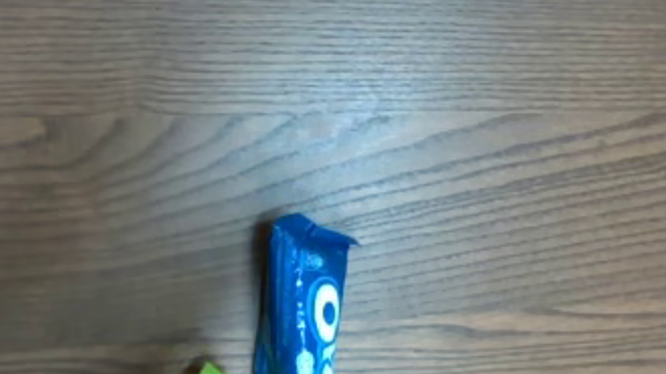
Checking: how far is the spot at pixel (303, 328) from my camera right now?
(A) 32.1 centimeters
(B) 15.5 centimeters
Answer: A
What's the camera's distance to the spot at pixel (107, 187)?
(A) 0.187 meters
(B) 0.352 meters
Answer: B
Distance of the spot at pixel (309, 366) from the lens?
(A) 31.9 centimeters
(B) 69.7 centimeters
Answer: A
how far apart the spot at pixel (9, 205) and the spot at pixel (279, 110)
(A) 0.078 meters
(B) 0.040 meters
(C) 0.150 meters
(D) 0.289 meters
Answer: C
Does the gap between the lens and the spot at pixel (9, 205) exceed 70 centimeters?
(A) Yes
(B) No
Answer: B
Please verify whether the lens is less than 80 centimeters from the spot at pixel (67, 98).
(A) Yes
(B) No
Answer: A
